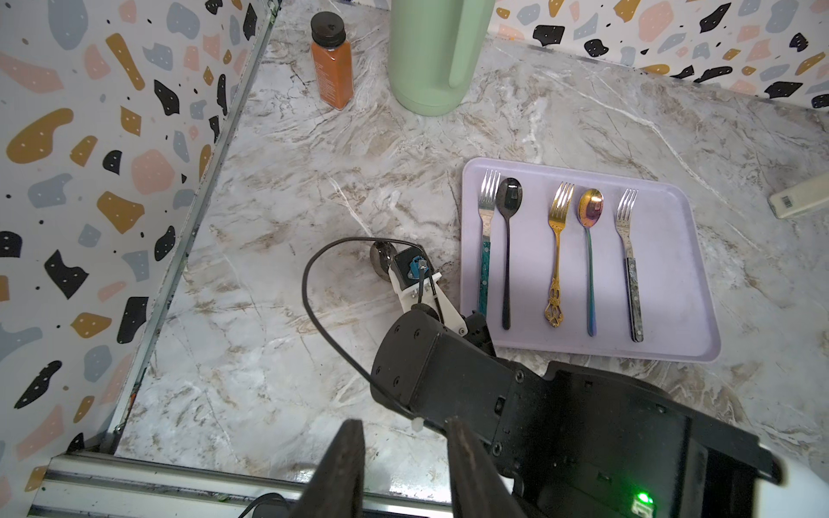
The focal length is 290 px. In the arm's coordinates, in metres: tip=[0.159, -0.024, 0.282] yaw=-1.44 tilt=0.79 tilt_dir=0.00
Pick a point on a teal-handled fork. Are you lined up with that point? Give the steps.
Teal-handled fork: at (490, 177)
Going straight down, the gripper lands at: (382, 383)
Error right in the image: about 0.158 m
Error up in the image: about 0.277 m
Image right, in the arm's axes = (cos(yaw), sin(yaw)) = (cos(-1.44), sin(-1.44)) = (0.130, -0.991)
Image up, in the arm's axes = (-sin(yaw), cos(yaw)) = (0.991, 0.130)
Move = error right * image right + error up * image up = 0.158 * (0.130, -0.991) + 0.277 * (0.991, 0.130) = (0.295, -0.121) m
New position = tip + move = (0.159, -0.024) + (0.295, -0.121) = (0.454, -0.145) m
Length of the move = sqrt(0.295^2 + (-0.121)^2) = 0.319 m
Lined up (within 0.02 m)? 0.319 >= 0.02, so no
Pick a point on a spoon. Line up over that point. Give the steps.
Spoon: at (507, 198)
Going straight down, the gripper lands at: (382, 383)
Error right in the image: about 0.174 m
Error up in the image: about 0.233 m
Image right, in the arm's axes = (cos(yaw), sin(yaw)) = (cos(-1.44), sin(-1.44)) = (0.130, -0.991)
Image up, in the arm's axes = (-sin(yaw), cos(yaw)) = (0.991, 0.130)
Move = error right * image right + error up * image up = 0.174 * (0.130, -0.991) + 0.233 * (0.991, 0.130) = (0.254, -0.142) m
New position = tip + move = (0.159, -0.024) + (0.254, -0.142) = (0.413, -0.166) m
Length of the move = sqrt(0.254^2 + (-0.142)^2) = 0.291 m
Lined up before the move (within 0.02 m)? 0.291 >= 0.02, so no
